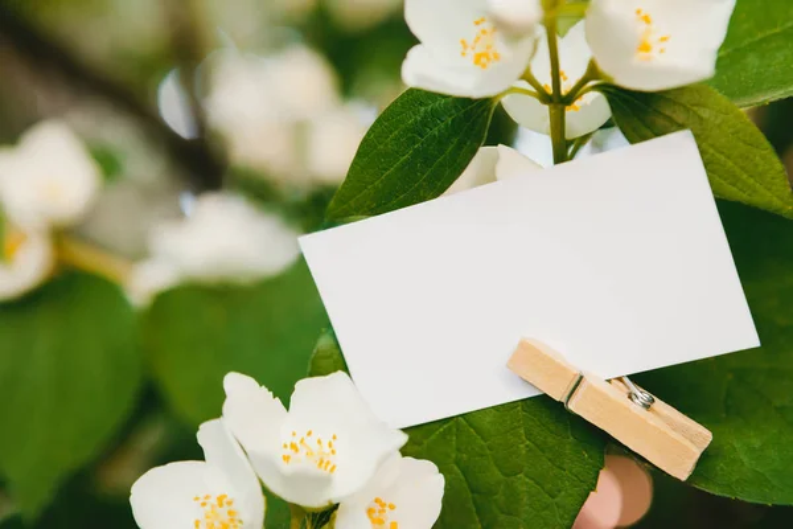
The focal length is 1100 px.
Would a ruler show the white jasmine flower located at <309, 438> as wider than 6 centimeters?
no
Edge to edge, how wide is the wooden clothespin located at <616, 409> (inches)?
0.5 inches
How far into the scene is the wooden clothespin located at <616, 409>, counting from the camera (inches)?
9.4 inches
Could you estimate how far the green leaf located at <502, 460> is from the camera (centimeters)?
25.0 centimeters
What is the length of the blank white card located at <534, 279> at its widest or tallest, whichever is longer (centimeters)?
9.0 centimeters
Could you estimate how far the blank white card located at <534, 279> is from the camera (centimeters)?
25.0 centimeters
